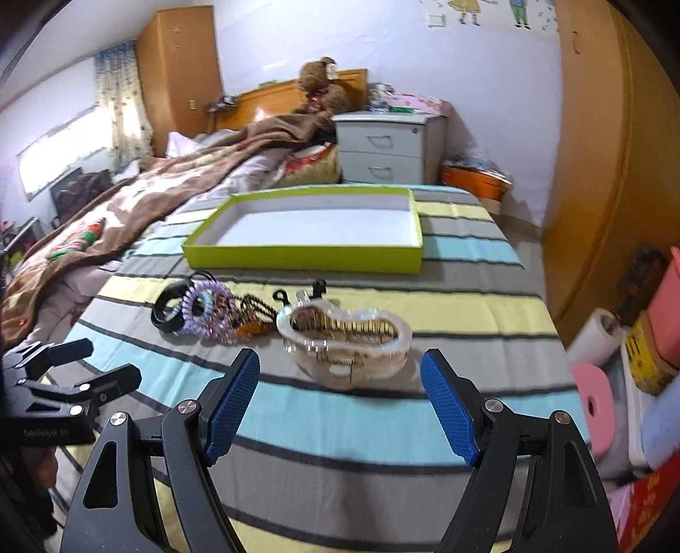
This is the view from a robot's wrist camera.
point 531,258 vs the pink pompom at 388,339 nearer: not visible
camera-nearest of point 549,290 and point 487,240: point 487,240
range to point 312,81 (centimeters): 100.7
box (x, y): 305,255
